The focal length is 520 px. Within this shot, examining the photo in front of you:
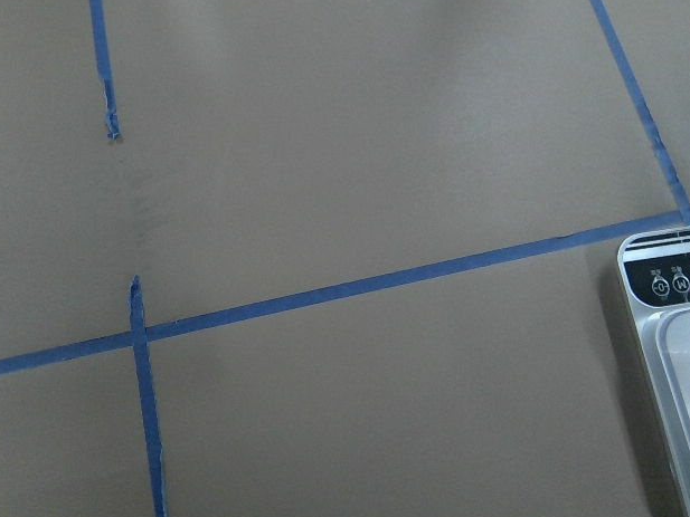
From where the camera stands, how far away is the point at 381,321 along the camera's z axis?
1.175ft

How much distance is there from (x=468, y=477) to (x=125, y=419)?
0.225 metres

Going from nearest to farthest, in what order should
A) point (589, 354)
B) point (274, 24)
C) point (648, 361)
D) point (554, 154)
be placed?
point (648, 361)
point (589, 354)
point (554, 154)
point (274, 24)

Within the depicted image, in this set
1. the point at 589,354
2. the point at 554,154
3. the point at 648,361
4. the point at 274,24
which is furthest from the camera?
the point at 274,24

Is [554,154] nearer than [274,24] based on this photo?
Yes

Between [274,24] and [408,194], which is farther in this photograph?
[274,24]

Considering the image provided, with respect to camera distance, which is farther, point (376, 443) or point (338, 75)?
point (338, 75)

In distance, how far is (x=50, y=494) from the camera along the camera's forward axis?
0.328 meters

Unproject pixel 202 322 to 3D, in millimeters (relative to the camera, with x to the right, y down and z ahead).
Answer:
(-97, 44, 356)

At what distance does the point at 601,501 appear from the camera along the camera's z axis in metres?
0.330

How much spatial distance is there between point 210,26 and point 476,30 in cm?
21.3

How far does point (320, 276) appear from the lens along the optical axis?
0.366 metres

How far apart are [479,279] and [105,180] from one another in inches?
10.98

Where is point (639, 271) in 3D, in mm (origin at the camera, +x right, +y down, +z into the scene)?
(197, 9, 347)

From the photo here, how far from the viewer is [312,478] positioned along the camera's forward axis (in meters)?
0.332

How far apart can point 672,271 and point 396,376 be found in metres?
0.198

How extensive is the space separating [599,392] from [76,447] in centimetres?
34.5

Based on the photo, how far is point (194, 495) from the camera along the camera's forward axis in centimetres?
32.9

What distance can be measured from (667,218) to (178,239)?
355mm

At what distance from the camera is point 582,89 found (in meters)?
0.405

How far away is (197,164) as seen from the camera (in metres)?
0.385

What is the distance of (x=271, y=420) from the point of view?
1.118 feet

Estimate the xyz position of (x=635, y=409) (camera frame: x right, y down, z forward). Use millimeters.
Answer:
(194, 101, 345)
